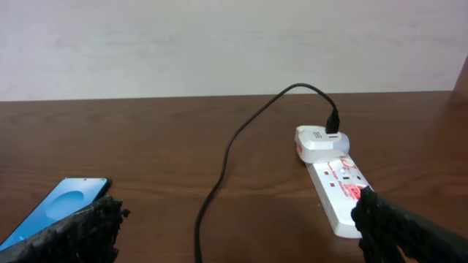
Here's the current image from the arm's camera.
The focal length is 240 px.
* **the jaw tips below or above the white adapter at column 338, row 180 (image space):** Below.
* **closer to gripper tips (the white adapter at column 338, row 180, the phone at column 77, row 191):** The white adapter.
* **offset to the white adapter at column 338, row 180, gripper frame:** Right by 13.7 cm, then down by 11.3 cm, then forward by 17.9 cm.
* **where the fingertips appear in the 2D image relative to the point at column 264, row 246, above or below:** Above.
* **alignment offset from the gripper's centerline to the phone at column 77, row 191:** Left by 21.6 cm, then down by 14.1 cm.
